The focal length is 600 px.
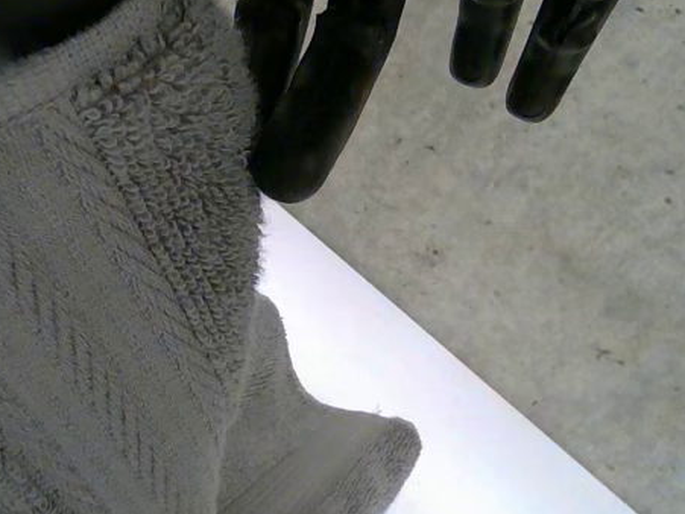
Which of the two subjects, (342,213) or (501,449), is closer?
(501,449)

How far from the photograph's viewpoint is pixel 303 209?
29.63 inches

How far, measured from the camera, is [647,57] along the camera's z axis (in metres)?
0.604

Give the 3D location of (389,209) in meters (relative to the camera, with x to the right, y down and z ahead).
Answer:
(0.054, -0.056, 0.712)

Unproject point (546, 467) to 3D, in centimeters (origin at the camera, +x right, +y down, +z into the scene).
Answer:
(19.7, 20.5, 59.9)

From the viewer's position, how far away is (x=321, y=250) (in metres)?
0.715

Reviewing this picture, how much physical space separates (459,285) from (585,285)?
129mm

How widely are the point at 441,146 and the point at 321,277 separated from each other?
0.201 meters

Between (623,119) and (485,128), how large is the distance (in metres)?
0.133

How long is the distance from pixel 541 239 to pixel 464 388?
0.178m

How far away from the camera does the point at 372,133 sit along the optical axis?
71.2cm

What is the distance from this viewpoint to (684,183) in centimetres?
60.1

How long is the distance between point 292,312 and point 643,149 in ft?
1.252

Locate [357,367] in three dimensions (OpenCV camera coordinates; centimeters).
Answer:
(1.3, 9.8, 53.5)

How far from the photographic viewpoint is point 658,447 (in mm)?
629

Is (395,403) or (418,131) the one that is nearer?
(395,403)

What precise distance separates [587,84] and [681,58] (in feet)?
0.272

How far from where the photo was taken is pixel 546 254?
653 mm

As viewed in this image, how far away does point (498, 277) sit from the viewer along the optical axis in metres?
0.673

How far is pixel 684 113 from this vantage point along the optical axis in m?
0.596

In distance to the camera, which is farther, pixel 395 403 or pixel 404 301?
pixel 404 301
